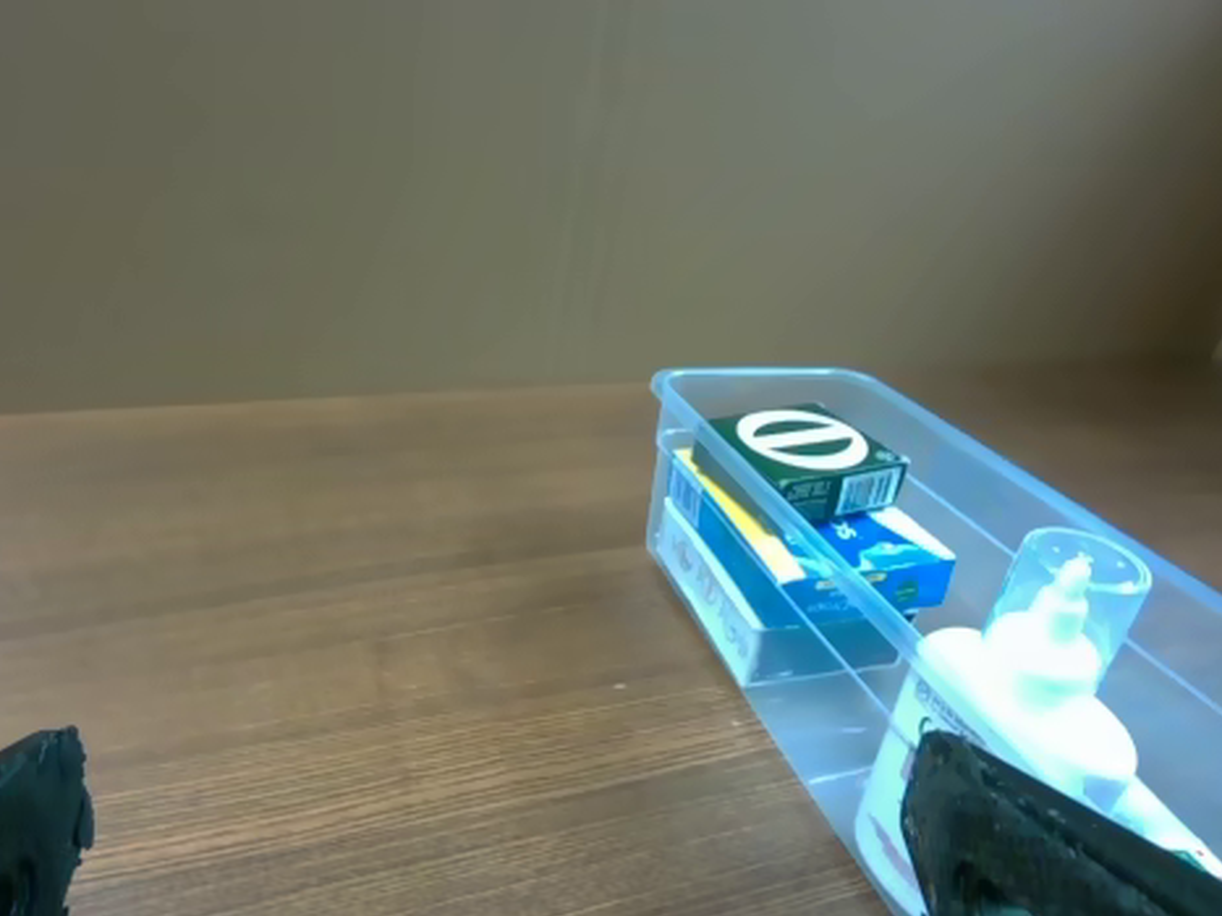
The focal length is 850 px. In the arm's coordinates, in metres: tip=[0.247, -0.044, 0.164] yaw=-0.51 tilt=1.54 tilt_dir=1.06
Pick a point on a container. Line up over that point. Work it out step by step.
Container: pixel (1218, 684)
Spot straight below the gripper: below the image
Gap right in the image ≈ 0.261 m
Gap up in the image ≈ 0.158 m
Image right, in the arm's axes = (cos(yaw), sin(yaw)) = (cos(-0.51), sin(-0.51)) = (0.873, -0.488)
Image up, in the arm's axes = (-sin(yaw), cos(yaw)) = (0.488, 0.873)
Move = gap right × image right + gap up × image up = 0.261 × (0.873, -0.488) + 0.158 × (0.488, 0.873) = (0.305, 0.011) m
New position = tip + move = (0.247, -0.044) + (0.305, 0.011) = (0.552, -0.033) m
Length of the move = √(0.305² + 0.011²) = 0.305 m
Lined up already (within 0.02 m)? 0.305 ≥ 0.02, so no
